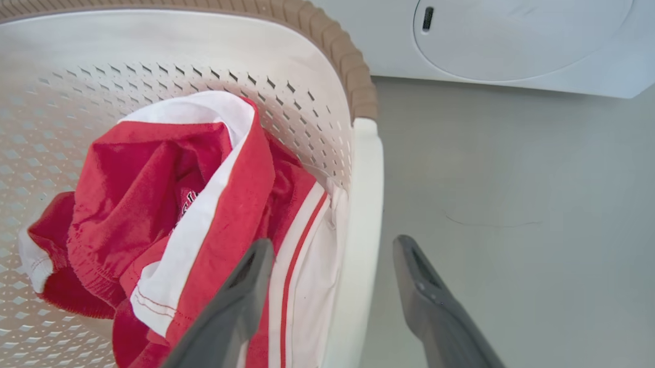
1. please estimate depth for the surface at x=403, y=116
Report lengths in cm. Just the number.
26.6
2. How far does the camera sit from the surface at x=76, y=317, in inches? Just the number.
9.5
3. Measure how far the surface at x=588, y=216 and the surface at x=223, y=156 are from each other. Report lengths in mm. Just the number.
253
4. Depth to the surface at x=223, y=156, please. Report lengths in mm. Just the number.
199
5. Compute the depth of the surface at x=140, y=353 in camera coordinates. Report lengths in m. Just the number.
0.179
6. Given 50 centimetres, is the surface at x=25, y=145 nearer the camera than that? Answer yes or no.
Yes.
